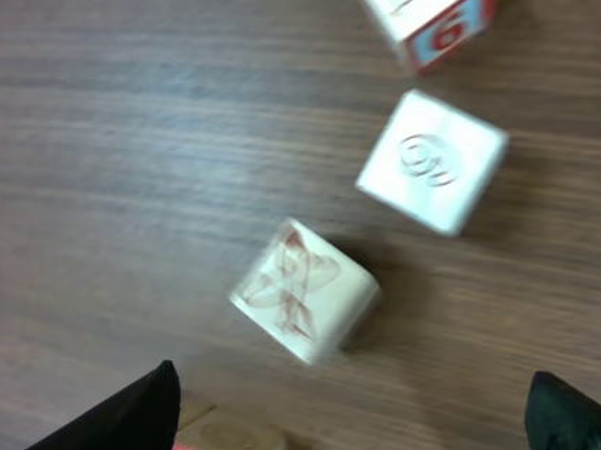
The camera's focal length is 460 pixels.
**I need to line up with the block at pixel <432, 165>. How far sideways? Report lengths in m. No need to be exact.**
right: 0.02 metres

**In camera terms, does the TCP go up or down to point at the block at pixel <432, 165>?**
up

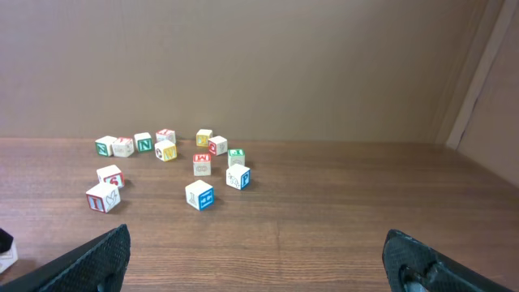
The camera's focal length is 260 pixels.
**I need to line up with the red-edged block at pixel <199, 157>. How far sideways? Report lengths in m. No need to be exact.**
left: 0.11 metres

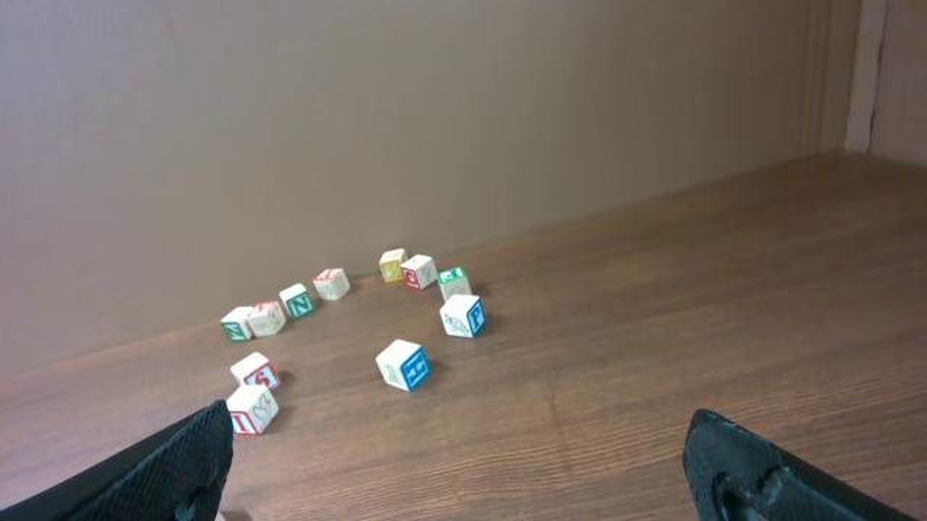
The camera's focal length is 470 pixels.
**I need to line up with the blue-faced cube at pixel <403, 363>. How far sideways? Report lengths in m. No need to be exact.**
left: 0.05 metres

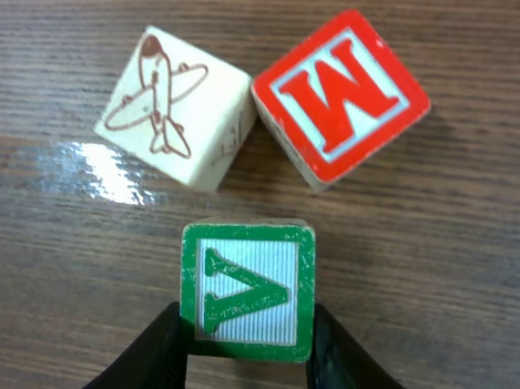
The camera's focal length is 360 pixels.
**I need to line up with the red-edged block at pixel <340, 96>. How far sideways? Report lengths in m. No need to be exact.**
right: 0.02 metres

